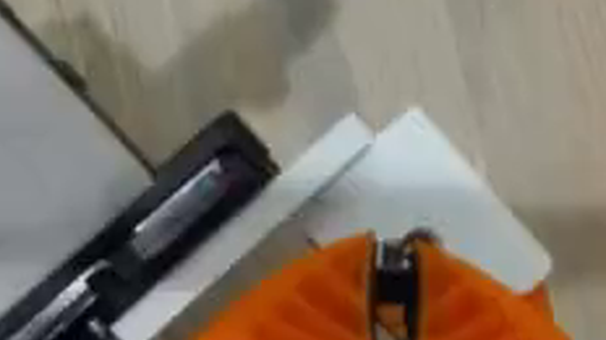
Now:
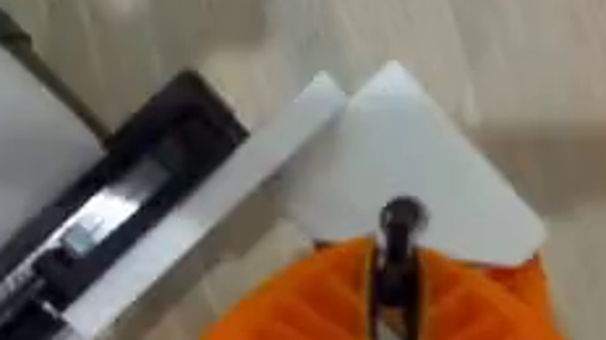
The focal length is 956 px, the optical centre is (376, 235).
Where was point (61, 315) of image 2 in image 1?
[109, 329]
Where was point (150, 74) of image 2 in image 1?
[179, 125]
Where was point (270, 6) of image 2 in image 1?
[292, 66]
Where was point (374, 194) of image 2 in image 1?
[393, 225]
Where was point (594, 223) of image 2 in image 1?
[595, 275]
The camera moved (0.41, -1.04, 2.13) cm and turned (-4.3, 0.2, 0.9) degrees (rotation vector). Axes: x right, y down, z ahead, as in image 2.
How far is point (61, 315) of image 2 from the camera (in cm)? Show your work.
Match in image 1: (109, 329)
Lens distortion: small
Corrected for the turn = (109, 329) rotated by (4.3, -0.2, -0.9) degrees = (108, 261)
Shift in y = 261 - 315 = -54 px
Pixels from centre = 261 - 235 = 26 px
Depth = (focal length * move down - pixels from centre * move ahead) / shift = (956 * (-1.04) - 26 * 2.13) / (-54) = (-994.24 - 55.38) / (-54) = -1049.62 / (-54) = 19.4 cm
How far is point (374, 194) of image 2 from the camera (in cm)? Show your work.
Match in image 1: (393, 225)
Lens distortion: small
Corrected for the turn = (393, 225) rotated by (4.3, -0.2, -0.9) degrees = (389, 153)
Shift in y = 153 - 194 = -41 px
Pixels from centre = 153 - 235 = -82 px
Depth = (focal length * move down - pixels from centre * move ahead) / shift = (956 * (-1.04) - (-82) * 2.13) / (-41) = (-994.24 - (-174.66)) / (-41) = -819.58 / (-41) = 20.0 cm
